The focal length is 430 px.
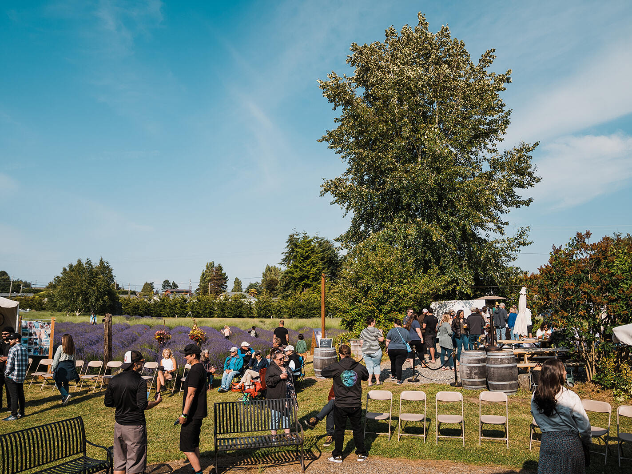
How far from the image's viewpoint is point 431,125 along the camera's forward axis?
2187 centimetres

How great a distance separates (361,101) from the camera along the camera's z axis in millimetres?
24850

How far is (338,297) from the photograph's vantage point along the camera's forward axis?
18742mm

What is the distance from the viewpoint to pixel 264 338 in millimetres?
20040

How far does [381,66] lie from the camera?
25.2m

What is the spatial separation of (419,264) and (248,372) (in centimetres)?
1377

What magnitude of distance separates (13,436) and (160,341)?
335 inches

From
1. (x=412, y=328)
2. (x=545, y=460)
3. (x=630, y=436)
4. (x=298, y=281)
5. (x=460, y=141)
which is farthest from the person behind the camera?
(x=298, y=281)

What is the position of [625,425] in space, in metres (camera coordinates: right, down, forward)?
(5.56, 3.39, 7.68)

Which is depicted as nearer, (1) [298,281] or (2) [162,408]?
(2) [162,408]

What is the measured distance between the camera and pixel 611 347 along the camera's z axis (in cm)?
987

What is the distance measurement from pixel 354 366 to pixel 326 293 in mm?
16677

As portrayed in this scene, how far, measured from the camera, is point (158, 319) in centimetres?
4033

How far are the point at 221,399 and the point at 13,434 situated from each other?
6.11 m

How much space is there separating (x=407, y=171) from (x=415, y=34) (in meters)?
8.91

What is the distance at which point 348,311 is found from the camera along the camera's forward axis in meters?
18.3

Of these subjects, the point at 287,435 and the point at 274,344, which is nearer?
the point at 287,435

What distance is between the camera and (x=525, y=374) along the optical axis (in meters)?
10.8

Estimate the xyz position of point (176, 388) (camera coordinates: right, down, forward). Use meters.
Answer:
(-4.04, 4.40, 12.57)

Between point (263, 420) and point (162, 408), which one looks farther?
point (162, 408)

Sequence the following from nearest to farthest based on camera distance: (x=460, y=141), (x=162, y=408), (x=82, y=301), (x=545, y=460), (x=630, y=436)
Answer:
(x=545, y=460) < (x=630, y=436) < (x=162, y=408) < (x=460, y=141) < (x=82, y=301)

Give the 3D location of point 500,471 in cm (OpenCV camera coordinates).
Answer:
(254, 323, 591)

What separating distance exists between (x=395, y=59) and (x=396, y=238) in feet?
36.1
